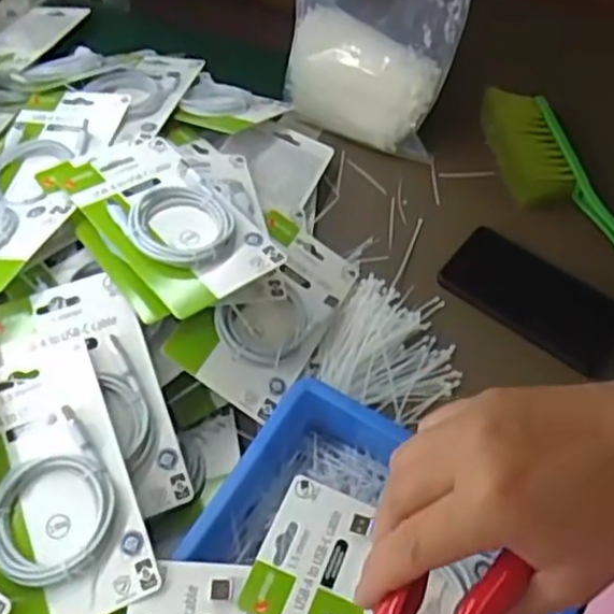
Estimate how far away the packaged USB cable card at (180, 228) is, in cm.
58.1
